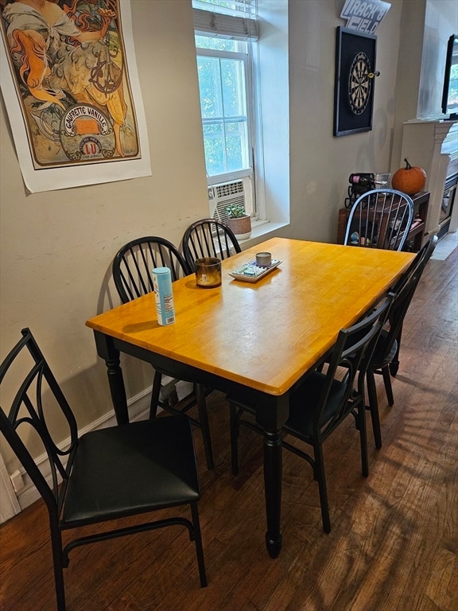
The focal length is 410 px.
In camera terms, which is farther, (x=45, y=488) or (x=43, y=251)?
(x=43, y=251)

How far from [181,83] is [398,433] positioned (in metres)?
1.94

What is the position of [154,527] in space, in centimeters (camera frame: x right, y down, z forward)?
(-22, 66, 121)

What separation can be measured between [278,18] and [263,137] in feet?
2.25

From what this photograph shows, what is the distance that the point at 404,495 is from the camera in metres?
1.60

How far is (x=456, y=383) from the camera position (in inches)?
88.0

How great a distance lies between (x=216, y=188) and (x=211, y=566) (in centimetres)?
204

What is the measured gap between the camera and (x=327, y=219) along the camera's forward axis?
11.2 ft

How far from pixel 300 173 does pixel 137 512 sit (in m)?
2.51

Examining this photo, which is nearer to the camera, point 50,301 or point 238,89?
point 50,301

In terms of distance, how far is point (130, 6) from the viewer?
166cm

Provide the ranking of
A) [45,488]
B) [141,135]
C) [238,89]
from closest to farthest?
[45,488] → [141,135] → [238,89]

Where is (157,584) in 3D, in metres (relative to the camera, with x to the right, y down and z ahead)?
(-0.23, 0.91, 1.33)

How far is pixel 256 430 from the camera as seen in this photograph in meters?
1.52

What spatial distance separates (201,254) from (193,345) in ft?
3.40

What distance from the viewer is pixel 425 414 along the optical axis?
6.64 feet

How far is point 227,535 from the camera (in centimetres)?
148

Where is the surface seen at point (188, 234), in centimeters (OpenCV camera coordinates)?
(-21, -36, 209)

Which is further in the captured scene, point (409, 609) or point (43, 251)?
point (43, 251)

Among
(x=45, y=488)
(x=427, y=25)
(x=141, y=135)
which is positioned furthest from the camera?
(x=427, y=25)

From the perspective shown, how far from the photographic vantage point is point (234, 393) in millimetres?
1174

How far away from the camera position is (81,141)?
1.60 metres

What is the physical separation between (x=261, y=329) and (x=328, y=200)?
236 cm
